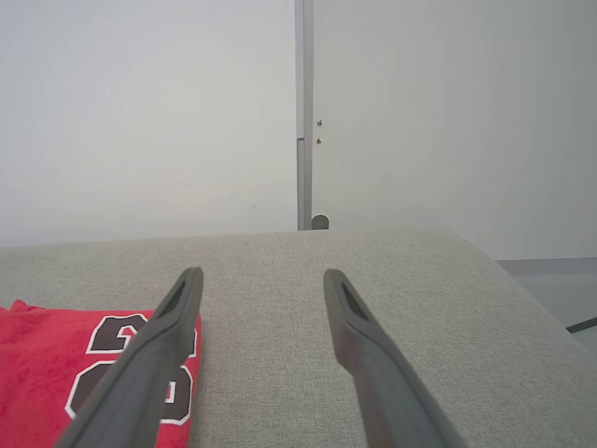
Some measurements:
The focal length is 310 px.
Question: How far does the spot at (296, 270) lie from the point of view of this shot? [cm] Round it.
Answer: 39 cm

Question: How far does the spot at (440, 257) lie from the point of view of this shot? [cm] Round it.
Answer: 43 cm

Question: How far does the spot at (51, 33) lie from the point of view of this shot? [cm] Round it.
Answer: 49 cm

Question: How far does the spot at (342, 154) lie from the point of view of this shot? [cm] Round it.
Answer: 75 cm

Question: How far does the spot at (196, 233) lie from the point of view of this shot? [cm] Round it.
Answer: 73 cm

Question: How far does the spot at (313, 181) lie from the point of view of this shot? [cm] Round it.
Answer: 78 cm

